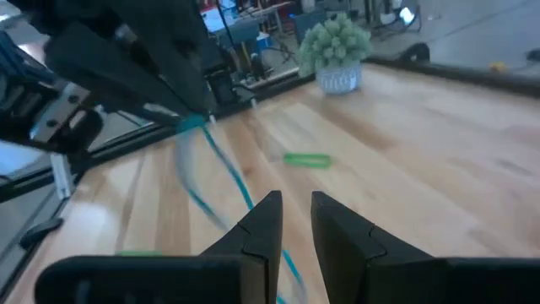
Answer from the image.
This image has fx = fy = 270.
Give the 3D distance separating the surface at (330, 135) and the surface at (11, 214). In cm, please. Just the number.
62.8
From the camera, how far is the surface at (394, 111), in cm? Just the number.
45.2
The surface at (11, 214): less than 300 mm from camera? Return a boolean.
False
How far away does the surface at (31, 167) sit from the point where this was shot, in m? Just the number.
0.657
